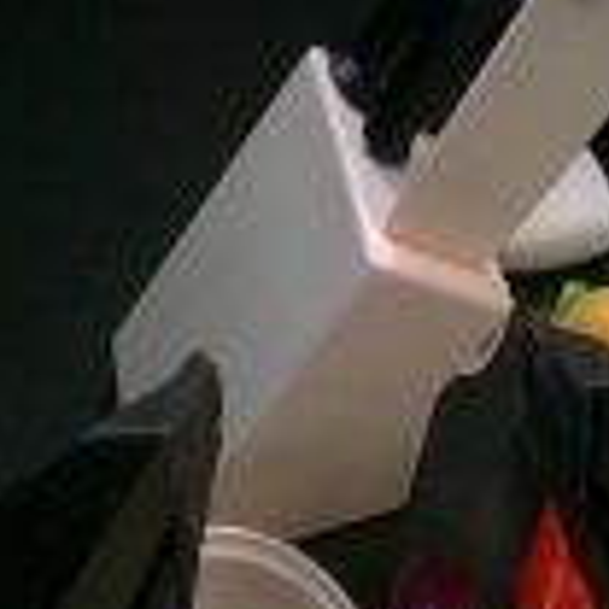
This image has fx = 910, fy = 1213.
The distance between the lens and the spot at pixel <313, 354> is 11.3 inches.
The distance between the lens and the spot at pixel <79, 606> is 3.4 inches.
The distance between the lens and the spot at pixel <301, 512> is 13.6 inches.
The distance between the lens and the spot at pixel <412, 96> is 10.9 inches.
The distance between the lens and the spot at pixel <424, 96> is 10.9 inches.
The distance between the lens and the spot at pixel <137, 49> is 18.5 inches.
